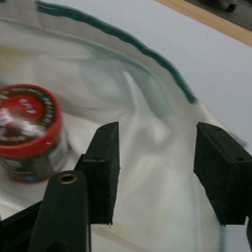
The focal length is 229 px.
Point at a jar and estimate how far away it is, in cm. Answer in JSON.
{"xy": [18, 133], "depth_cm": 16.7}
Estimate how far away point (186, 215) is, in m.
0.23
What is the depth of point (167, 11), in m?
0.44
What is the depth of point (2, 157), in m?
0.17
